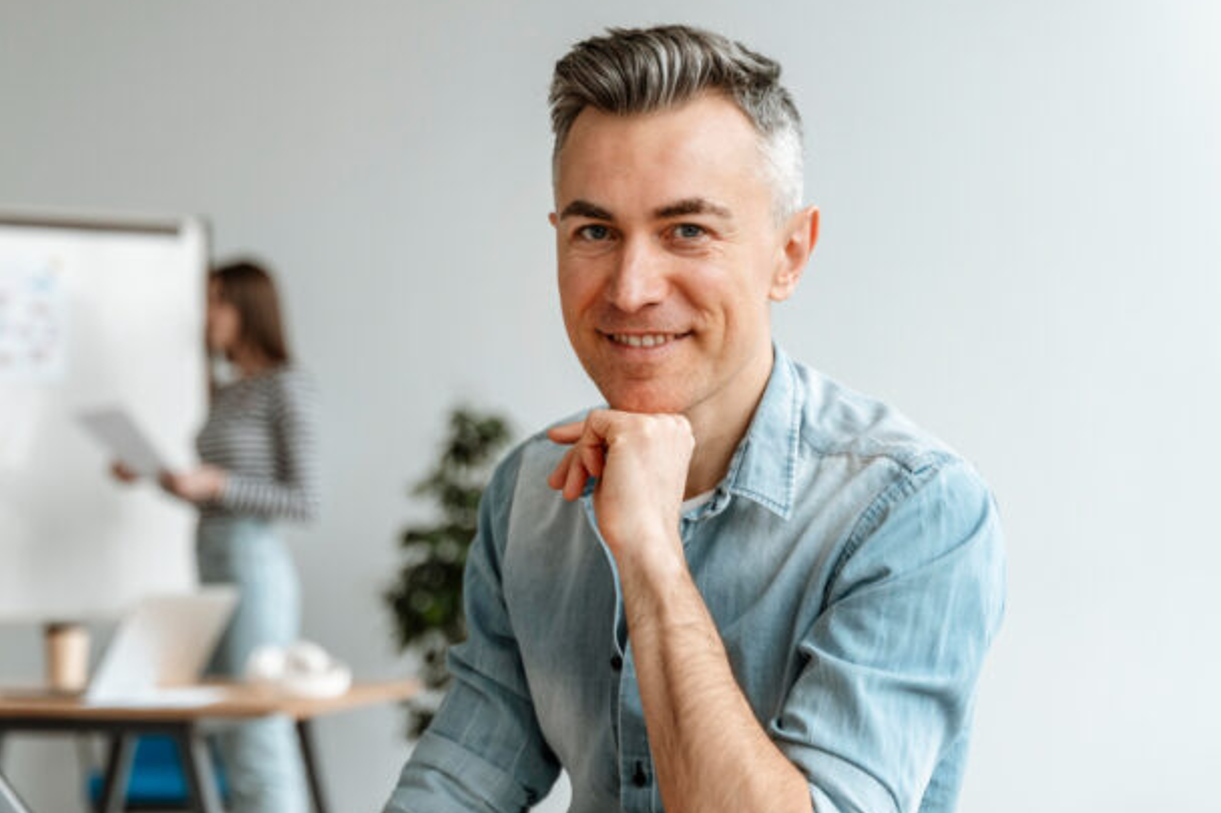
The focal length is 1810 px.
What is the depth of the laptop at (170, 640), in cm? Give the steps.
Edge pixels: (84, 696), (222, 696)
Physical span ≈ 28.7 cm
Span in the image = 222 - 84 = 138 px
Depth = focal length × physical span / span in the image = 1810 × 28.7 / 138 = 376.4 cm
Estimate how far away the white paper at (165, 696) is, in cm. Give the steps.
Edge pixels: (85, 696), (226, 696)
Physical span ≈ 28.7 cm
Span in the image = 226 - 85 = 141 px
Depth = focal length × physical span / span in the image = 1810 × 28.7 / 141 = 368.4 cm
